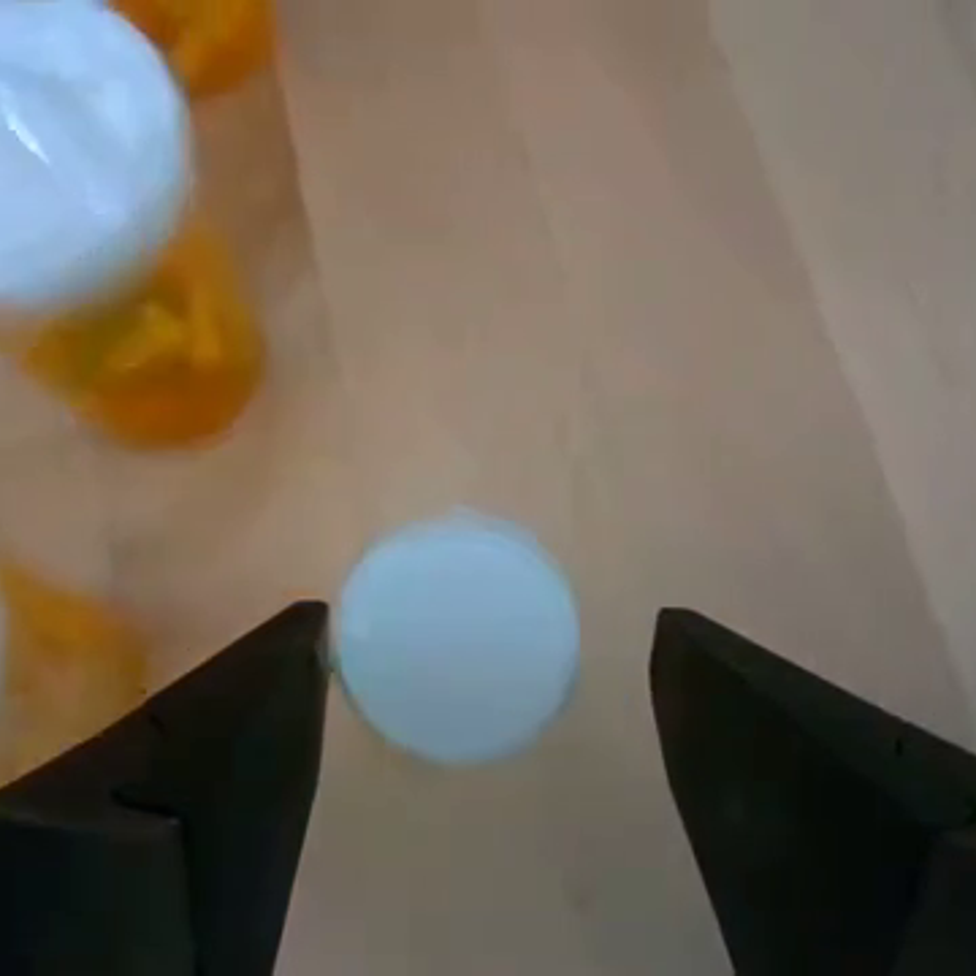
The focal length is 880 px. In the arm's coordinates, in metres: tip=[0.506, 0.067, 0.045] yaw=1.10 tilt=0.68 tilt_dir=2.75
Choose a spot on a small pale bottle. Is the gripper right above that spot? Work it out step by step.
Small pale bottle: at (462, 638)
Going straight down, the gripper lands at: (496, 649)
Offset right in the picture: about -0.004 m
Offset up in the picture: about -0.001 m
Picture right, in the arm's axes = (cos(yaw), sin(yaw)) = (cos(1.10), sin(1.10)) = (0.454, 0.891)
Picture up, in the arm's axes = (-sin(yaw), cos(yaw)) = (-0.891, 0.454)
Move = offset right * picture right + offset up * picture up = -0.004 * (0.454, 0.891) + (-0.001) * (-0.891, 0.454) = (-0.001, -0.004) m
Target = tip + move = (0.506, 0.067) + (-0.001, -0.004) = (0.505, 0.063) m
Distance to move = sqrt((-0.001)^2 + (-0.004)^2) = 0.004 m
Lined up (within 0.02 m)? 0.004 < 0.02, so yes
